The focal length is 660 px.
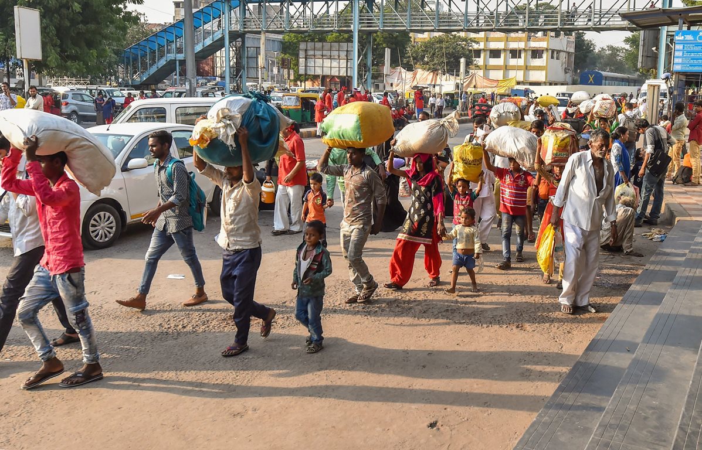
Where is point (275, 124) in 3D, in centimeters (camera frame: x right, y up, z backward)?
(-57, 76, -502)

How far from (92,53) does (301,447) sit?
26.4 meters

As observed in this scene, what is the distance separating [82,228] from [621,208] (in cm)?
681

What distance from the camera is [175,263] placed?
7.89 m

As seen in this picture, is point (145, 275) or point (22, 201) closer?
point (22, 201)

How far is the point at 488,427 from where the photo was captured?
414 cm

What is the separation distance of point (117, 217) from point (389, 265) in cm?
365

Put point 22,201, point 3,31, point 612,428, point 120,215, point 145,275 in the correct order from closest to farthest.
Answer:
point 612,428 → point 22,201 → point 145,275 → point 120,215 → point 3,31

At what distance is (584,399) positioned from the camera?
4.29 meters

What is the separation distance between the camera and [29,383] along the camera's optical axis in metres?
4.57

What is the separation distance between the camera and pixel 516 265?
798 centimetres

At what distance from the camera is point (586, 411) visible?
13.5ft

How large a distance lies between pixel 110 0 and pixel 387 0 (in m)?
28.2

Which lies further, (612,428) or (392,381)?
(392,381)

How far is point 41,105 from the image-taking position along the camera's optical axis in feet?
53.4

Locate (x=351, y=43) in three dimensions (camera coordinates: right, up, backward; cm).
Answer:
(0, 1569, -5722)

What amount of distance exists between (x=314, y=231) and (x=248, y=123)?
96 cm

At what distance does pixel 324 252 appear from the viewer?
518cm

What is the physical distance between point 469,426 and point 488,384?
665 millimetres

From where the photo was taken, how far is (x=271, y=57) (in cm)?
6406

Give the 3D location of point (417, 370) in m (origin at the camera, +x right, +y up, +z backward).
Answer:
(0.50, -1.09, -4.98)

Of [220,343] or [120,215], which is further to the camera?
[120,215]

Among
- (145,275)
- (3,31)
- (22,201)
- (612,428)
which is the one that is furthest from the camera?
(3,31)
